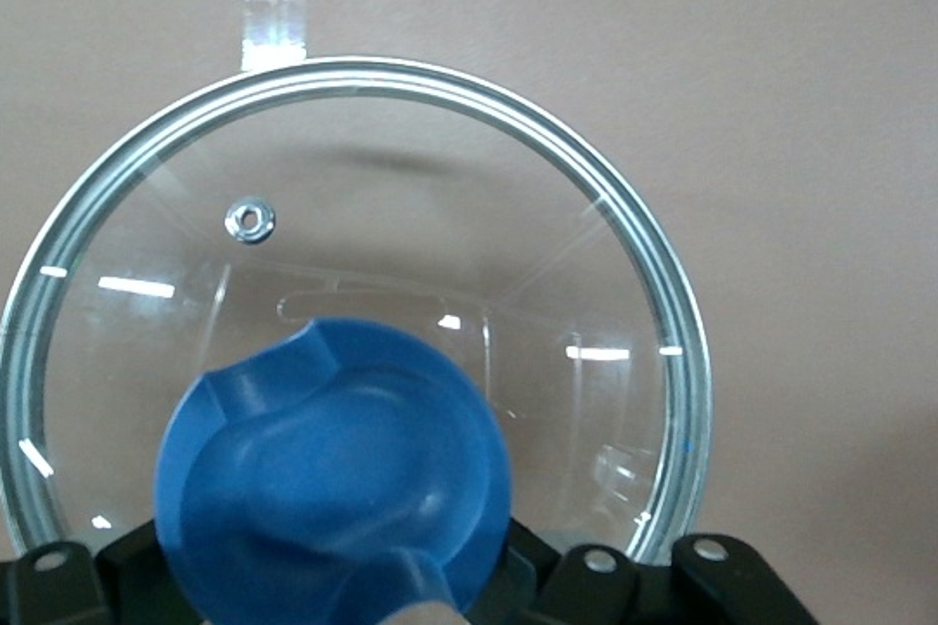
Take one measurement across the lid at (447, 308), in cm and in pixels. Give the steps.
True size ≈ 16.9 cm
Edges: (9, 300), (696, 313)
Size in pixels = sqrt((696 - 9)^2 + (313 - 300)^2) = 687 px
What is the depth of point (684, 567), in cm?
10.2
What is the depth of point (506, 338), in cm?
27.1
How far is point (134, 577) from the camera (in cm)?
11.0
